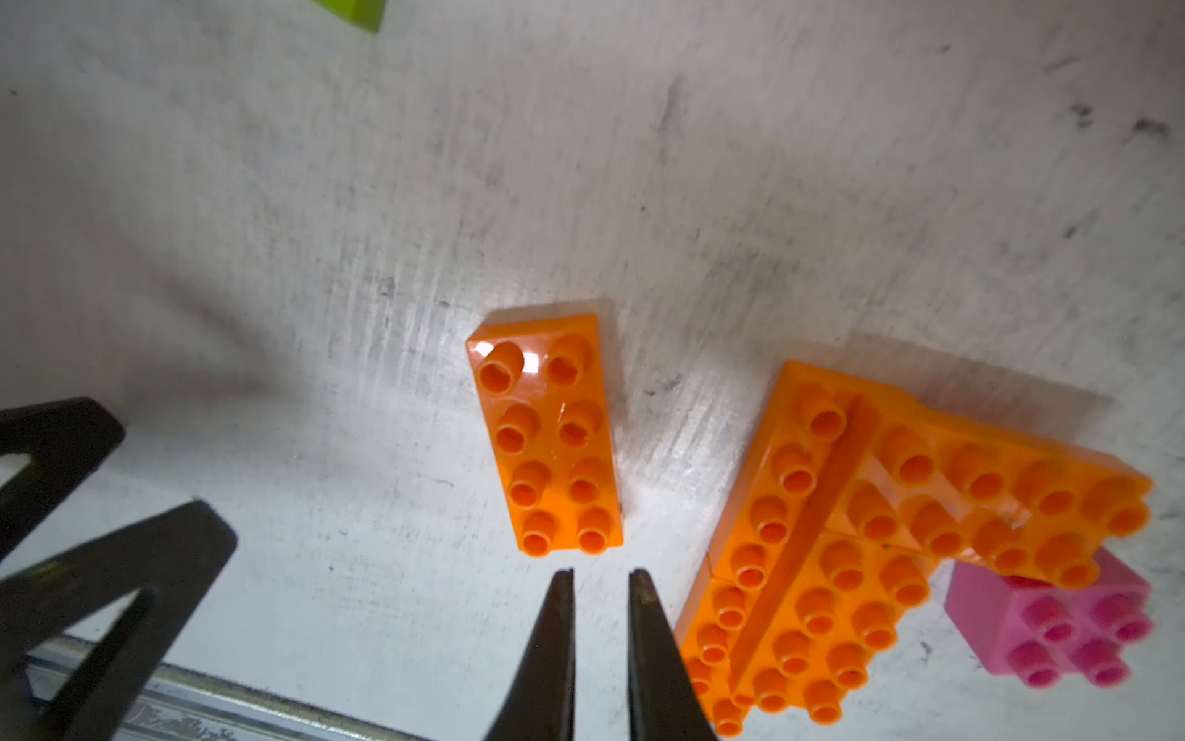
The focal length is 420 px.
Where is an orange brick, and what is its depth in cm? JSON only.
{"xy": [537, 361], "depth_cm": 9.9}
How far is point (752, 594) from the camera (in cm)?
12.1
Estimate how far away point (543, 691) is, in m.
0.07
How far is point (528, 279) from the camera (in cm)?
10.4
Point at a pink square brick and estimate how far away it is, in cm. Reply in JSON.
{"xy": [1039, 631], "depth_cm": 10.6}
